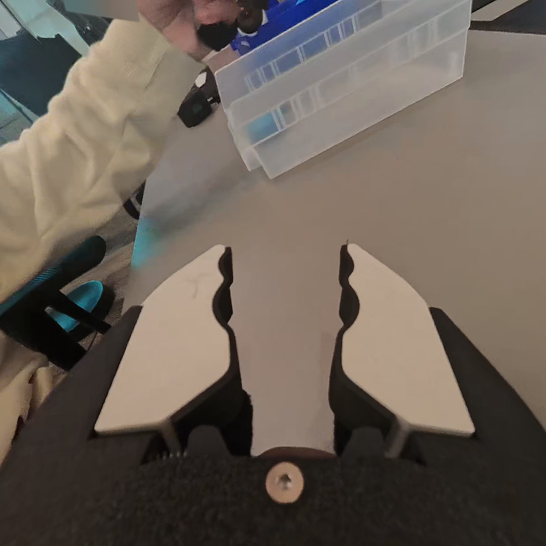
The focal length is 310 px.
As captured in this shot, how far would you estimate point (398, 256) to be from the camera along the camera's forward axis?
232mm

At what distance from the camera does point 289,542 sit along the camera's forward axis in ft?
0.142

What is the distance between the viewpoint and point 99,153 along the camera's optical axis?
0.355 metres

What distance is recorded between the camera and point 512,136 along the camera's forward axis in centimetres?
26.1

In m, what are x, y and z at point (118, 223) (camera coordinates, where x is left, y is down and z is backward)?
(1.202, -0.392, -2.482)

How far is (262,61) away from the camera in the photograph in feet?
1.550

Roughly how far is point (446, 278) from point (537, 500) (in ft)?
0.574

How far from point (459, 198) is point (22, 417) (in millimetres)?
459

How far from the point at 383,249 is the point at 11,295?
0.437 meters

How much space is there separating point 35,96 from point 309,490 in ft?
4.363

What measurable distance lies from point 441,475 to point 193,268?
0.292ft

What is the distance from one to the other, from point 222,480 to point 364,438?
0.088ft

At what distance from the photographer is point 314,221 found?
30.4 centimetres

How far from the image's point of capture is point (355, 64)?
1.048ft

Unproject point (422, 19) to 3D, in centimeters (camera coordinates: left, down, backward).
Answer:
(-15.6, -26.1, -30.4)

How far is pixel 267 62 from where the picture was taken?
1.556 feet

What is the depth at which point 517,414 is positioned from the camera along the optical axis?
0.200 feet

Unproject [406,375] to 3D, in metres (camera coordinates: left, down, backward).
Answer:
(-0.031, 0.024, -0.070)
